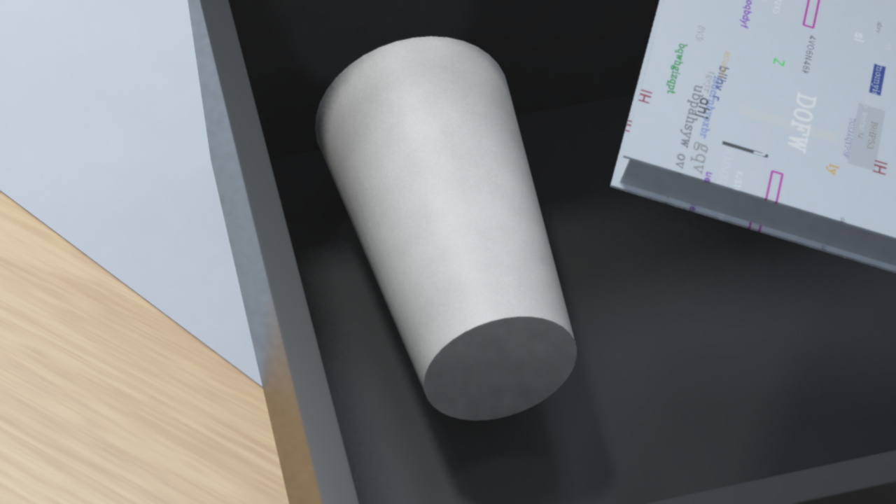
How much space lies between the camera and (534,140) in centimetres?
63.7

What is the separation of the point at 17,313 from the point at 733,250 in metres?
0.236

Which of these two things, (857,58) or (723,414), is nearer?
(857,58)

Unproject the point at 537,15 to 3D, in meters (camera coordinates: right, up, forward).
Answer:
(0.030, 0.080, 0.613)

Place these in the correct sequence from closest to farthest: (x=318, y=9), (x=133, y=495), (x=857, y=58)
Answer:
(x=857, y=58), (x=133, y=495), (x=318, y=9)

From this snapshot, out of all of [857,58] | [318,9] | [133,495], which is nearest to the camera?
[857,58]

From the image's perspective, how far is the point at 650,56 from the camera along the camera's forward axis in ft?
1.577

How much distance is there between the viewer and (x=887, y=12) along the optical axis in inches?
19.59

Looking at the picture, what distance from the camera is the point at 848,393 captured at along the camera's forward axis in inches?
22.03

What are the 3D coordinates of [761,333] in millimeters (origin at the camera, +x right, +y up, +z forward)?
(100, -26, 576)

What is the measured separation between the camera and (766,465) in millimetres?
542

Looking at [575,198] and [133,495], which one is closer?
[133,495]

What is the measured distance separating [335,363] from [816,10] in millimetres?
185

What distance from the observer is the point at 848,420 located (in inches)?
21.76

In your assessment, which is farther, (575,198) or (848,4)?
(575,198)

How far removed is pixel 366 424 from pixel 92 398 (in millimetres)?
87

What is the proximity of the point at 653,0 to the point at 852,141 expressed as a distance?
0.160 metres

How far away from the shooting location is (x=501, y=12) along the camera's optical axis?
60.8 cm

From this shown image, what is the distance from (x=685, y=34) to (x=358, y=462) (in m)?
0.162

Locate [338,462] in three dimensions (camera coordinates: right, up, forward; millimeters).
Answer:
(-24, -46, 400)

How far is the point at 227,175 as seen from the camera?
539mm

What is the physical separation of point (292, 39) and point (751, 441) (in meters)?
0.197

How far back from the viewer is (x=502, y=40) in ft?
2.026
